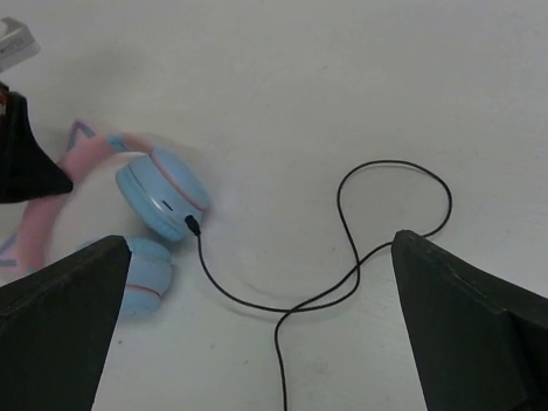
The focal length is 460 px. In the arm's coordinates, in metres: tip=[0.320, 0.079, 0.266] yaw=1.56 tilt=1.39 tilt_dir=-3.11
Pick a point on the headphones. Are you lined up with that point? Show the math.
Headphones: pixel (162, 190)
Spot straight below the gripper: (348, 357)
Offset right in the picture ≈ -0.136 m
Offset up in the picture ≈ 0.130 m
Picture right, in the arm's axes = (cos(yaw), sin(yaw)) = (cos(1.56), sin(1.56)) = (0.011, 1.000)
Picture up, in the arm's axes = (-sin(yaw), cos(yaw)) = (-1.000, 0.011)
Move = offset right × picture right + offset up × picture up = -0.136 × (0.011, 1.000) + 0.130 × (-1.000, 0.011) = (-0.131, -0.135) m
New position = tip + move = (0.320, 0.079) + (-0.131, -0.135) = (0.189, -0.056) m
Distance to move = √((-0.131)² + (-0.135)²) = 0.188 m
Lined up (within 0.02 m)? 0.188 ≥ 0.02, so no
